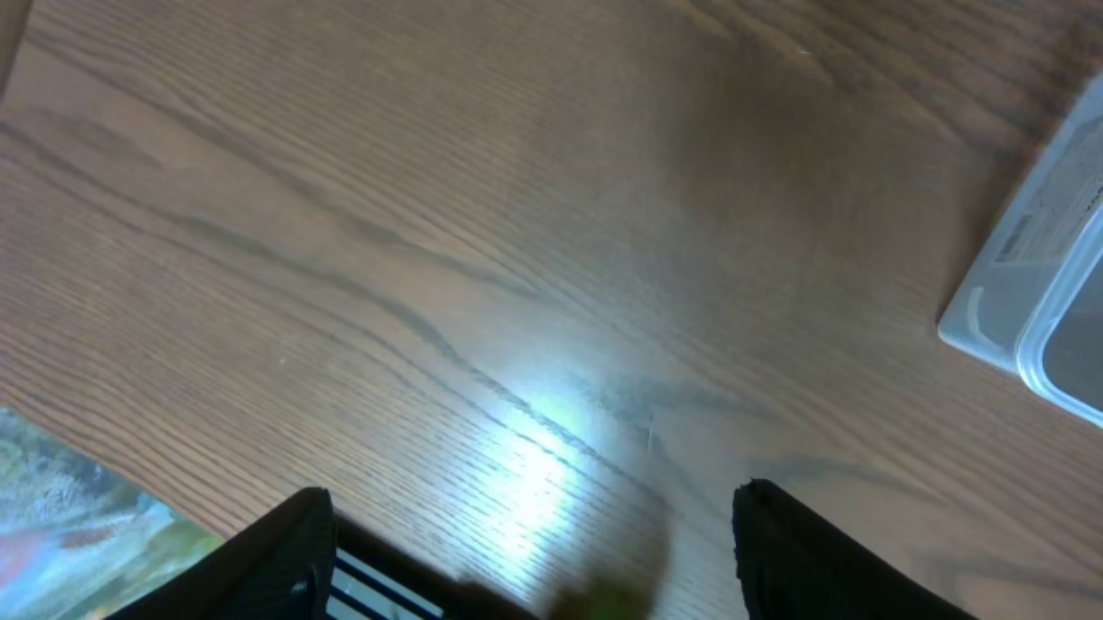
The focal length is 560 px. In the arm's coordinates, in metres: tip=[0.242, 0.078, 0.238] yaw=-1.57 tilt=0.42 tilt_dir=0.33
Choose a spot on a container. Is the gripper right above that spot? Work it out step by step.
Container: pixel (1021, 321)
Going straight down, the gripper lands at: (612, 342)
Gap right in the picture ≈ 0.172 m
Gap up in the picture ≈ 0.023 m
Picture right, in the arm's axes = (cos(yaw), sin(yaw)) = (cos(-1.57), sin(-1.57)) = (0.001, -1.000)
Picture up, in the arm's axes = (-sin(yaw), cos(yaw)) = (1.000, 0.001)
Move = gap right · picture right + gap up · picture up = 0.172 · (0.001, -1.000) + 0.023 · (1.000, 0.001) = (0.023, -0.172) m
Target = tip + move = (0.242, 0.078) + (0.023, -0.172) = (0.265, -0.094) m
Distance to move = √(0.023² + (-0.172)²) = 0.174 m
Lined up (within 0.02 m)? 0.174 ≥ 0.02, so no
